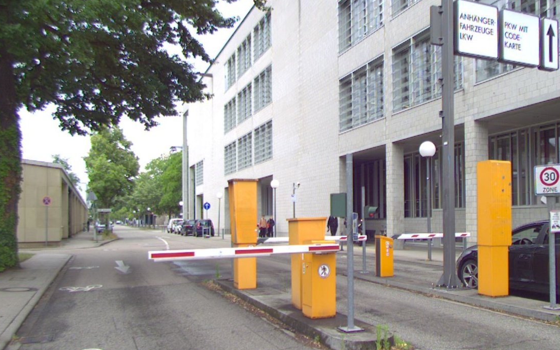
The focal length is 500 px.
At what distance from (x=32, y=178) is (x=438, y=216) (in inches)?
961

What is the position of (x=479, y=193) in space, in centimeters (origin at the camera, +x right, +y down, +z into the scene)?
(343, 31, 849)

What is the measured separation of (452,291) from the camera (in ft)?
28.5

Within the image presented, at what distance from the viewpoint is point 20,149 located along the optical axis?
16.0 m

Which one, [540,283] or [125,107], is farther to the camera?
[125,107]

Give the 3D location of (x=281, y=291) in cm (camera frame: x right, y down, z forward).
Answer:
(3, 204, 905)

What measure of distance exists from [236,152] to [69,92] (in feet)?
92.5

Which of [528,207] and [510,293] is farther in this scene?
[528,207]

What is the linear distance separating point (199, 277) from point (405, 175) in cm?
1731

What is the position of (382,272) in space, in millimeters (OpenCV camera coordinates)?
(2354, 2135, 11280)

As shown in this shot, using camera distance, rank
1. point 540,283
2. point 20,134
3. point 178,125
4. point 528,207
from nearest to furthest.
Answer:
point 540,283 → point 20,134 → point 528,207 → point 178,125

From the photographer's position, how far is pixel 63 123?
21905 mm

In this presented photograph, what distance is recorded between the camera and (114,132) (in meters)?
48.7

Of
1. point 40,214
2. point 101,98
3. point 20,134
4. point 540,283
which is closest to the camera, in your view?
point 540,283

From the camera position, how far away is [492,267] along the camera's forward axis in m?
8.27

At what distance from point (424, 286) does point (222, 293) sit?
3.93 meters

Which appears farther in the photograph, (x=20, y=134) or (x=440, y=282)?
(x=20, y=134)

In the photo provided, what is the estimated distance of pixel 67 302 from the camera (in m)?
9.55

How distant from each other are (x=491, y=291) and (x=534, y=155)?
1196cm

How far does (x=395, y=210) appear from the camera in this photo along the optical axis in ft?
73.8

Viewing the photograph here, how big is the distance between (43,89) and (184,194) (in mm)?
59220

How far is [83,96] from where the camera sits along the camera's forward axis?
2141cm

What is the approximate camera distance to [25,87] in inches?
835
